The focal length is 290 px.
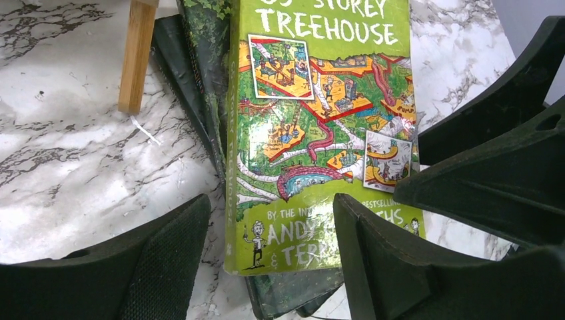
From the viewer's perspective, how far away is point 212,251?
186 millimetres

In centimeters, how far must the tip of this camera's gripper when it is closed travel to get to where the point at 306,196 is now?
2.3

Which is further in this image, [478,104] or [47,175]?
[478,104]

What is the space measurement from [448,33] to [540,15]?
0.695 feet

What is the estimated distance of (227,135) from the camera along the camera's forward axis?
6.58 inches

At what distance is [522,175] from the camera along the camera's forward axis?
139 millimetres

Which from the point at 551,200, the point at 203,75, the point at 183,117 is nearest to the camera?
the point at 551,200

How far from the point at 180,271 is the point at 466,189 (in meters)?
0.146

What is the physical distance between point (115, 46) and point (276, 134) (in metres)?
0.117

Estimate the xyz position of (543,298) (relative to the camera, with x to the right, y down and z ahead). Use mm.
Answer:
(32, 16, 35)

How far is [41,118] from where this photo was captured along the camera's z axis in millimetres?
155

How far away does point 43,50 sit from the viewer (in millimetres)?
160

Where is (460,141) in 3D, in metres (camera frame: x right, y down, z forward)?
(0.123, -0.016, 0.201)

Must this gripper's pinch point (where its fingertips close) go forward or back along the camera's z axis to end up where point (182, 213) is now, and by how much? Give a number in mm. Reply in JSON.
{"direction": "back", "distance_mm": 38}

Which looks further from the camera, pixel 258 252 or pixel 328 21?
pixel 328 21

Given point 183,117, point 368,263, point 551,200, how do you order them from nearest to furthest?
point 368,263
point 551,200
point 183,117

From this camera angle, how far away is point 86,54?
0.170 m

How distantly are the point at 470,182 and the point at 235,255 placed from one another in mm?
127

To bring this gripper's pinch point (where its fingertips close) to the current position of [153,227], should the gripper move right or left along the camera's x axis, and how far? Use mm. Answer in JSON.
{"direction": "left", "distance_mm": 37}

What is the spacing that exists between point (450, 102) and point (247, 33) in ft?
0.969

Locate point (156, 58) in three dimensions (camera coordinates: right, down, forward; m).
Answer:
(-0.080, -0.066, 0.180)

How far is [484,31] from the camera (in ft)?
1.422

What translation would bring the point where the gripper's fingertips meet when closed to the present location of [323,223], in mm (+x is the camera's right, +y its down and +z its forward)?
(29, 15, 15)

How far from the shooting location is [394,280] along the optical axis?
70mm

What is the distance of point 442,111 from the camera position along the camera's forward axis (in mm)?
342

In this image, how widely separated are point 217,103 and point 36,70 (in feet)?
0.324
